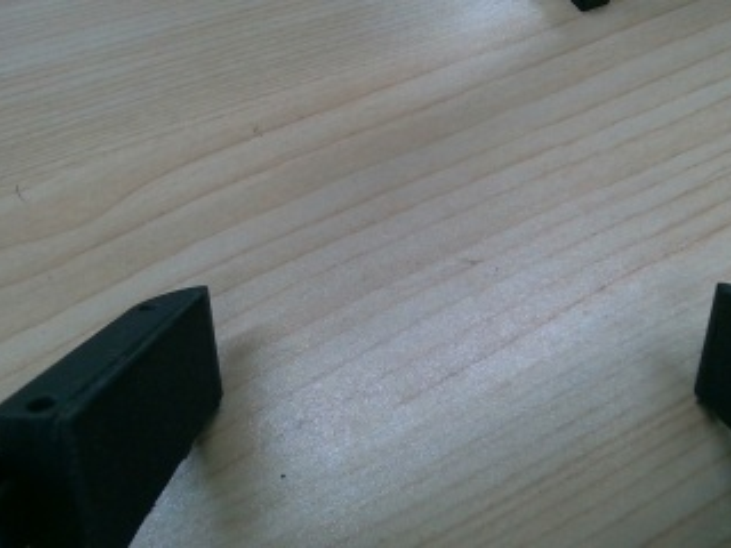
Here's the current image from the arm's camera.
**Which one's further back, the table near x=400, y=206 or point x=206, y=455?**
table near x=400, y=206

**Along the viewing direction, how far away is point x=512, y=521? (in millimetres) Leave out the unit.**
110

**Could you estimate how far point x=711, y=85 is from the camera? (in millimetres) Leave out the unit.**
160

**Point x=524, y=117 — depth? (in millimetres) Leave out the unit.**
159

